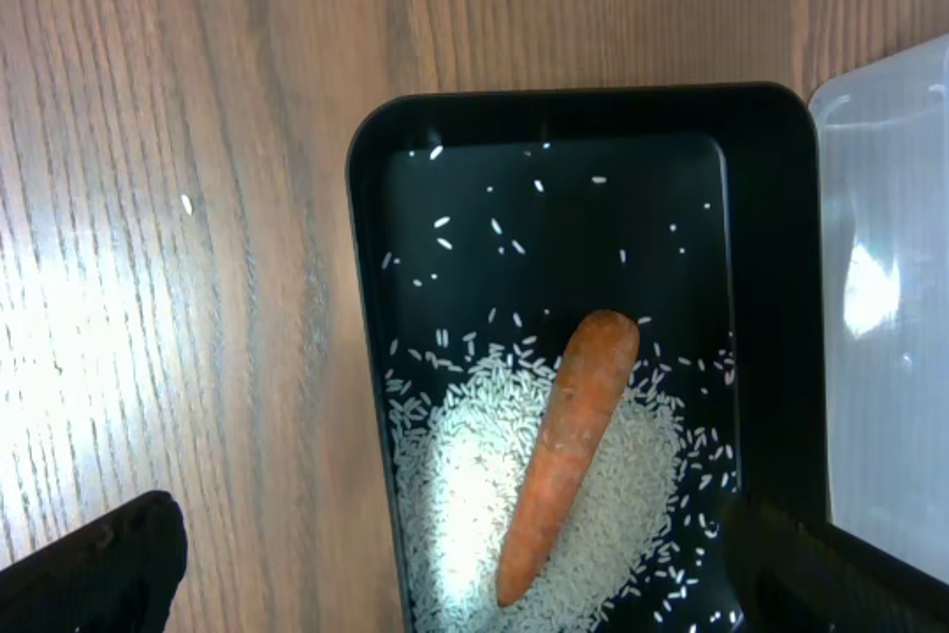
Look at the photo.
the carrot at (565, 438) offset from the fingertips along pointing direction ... 11.2cm
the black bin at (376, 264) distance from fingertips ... 14.2cm
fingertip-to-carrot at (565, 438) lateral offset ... 4.8cm to the right
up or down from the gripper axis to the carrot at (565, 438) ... down
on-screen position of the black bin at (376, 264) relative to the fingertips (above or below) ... above
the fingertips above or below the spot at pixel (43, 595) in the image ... above
